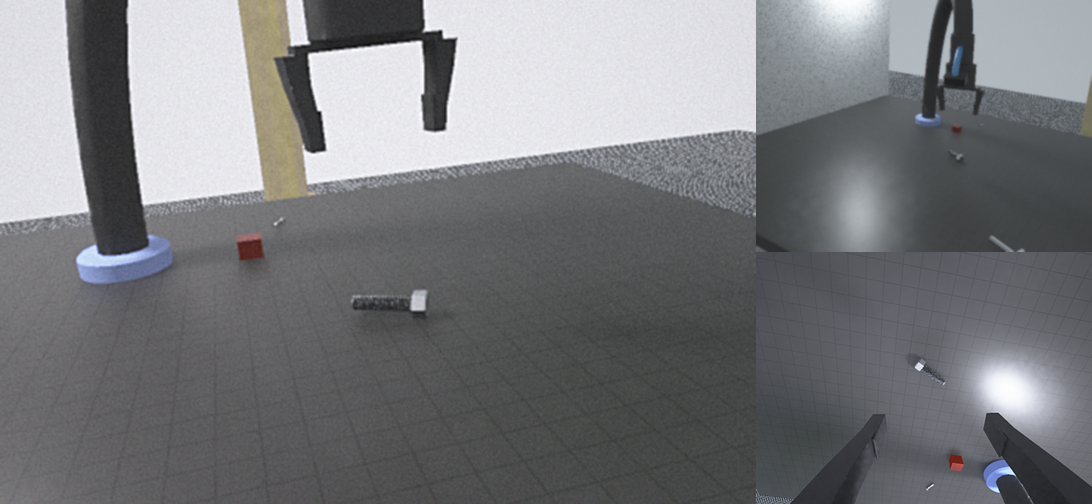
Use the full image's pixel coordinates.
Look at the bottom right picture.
Give me the depth of point 790,366. [centimetres] A rough figure will do.
roughly 24 centimetres
Need depth of point 958,386 from the camera. [centimetres] A rough figure will do.
roughly 25 centimetres
Guess how far the bolt at pixel 929,372 is from the lens. [centimetres] A rough figure will do.
roughly 22 centimetres
Find which of the block at pixel 956,462 and point 874,489 lies farther from the camera.
point 874,489
Now find how far the block at pixel 956,462 is from the bolt at pixel 929,372. [centimetres] A rough figure will do.
roughly 21 centimetres
Kindly provide the distance between point 1088,399 and point 1064,355. [centimetres] A rough figure will do.
roughly 11 centimetres
Point 1017,348: more than 11 centimetres from the lens or not?
yes
